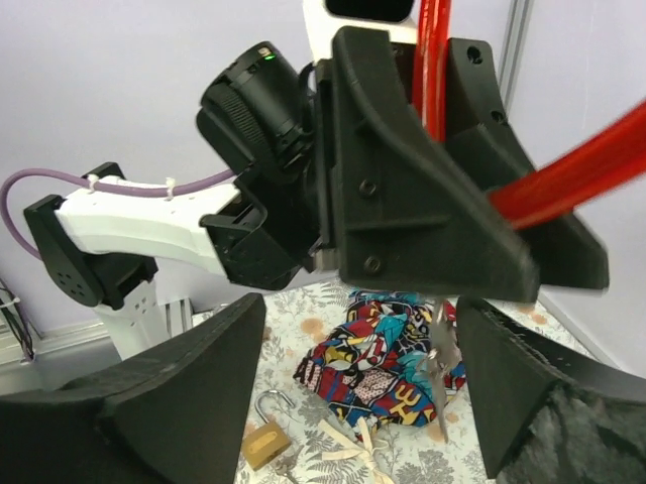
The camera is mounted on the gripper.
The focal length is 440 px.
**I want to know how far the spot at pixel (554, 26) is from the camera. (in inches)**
29.4 inches

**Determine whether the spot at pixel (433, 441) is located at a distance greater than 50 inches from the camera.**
No

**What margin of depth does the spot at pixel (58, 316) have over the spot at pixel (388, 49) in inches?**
28.7 inches

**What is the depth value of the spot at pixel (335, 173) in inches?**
6.8 inches

